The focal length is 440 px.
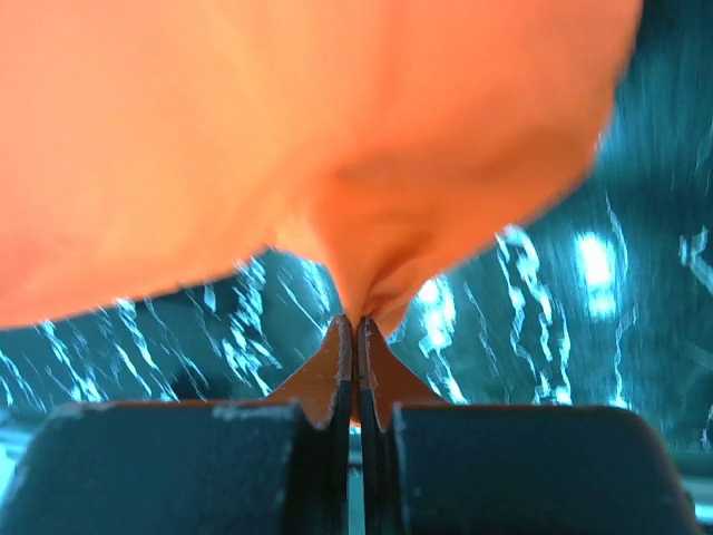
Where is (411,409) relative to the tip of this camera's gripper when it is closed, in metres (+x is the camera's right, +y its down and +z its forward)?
(0.006, -0.008, -0.115)

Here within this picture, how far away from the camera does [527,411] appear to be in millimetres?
34

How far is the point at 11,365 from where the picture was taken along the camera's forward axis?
0.526 metres

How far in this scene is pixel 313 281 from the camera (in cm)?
29.3

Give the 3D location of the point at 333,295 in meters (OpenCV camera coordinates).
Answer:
(-0.018, 0.016, 0.291)

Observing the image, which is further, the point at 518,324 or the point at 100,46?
the point at 100,46

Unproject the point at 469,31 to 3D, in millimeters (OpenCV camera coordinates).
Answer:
(49, -108, 195)

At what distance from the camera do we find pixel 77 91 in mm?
301

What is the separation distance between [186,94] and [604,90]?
232 millimetres

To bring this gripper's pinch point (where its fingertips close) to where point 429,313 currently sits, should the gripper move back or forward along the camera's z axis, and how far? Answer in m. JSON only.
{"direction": "forward", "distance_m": 0.119}

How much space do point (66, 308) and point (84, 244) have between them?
98mm

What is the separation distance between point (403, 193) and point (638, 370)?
15.8 cm

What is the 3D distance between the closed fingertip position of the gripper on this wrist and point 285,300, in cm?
16.9

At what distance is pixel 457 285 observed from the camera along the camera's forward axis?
253 mm

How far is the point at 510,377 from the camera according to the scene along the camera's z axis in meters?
0.264

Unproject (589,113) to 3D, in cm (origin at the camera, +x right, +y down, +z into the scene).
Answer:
(10.2, -7.1, 19.2)

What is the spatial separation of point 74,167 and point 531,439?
39.1cm

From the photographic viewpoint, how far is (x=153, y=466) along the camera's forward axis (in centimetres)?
3.1

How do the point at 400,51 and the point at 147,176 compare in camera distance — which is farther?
the point at 147,176

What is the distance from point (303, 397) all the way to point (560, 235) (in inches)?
7.17

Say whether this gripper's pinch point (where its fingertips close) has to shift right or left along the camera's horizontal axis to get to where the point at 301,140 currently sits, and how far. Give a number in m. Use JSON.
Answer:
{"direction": "left", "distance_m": 0.032}

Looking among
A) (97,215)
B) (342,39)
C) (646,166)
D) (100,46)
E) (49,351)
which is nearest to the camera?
(646,166)

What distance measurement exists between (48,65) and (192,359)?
9.66 inches

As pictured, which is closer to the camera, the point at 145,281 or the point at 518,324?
the point at 518,324

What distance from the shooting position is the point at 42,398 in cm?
53.1

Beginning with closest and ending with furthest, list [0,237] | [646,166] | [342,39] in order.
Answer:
[646,166] < [342,39] < [0,237]

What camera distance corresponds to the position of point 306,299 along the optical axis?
302 millimetres
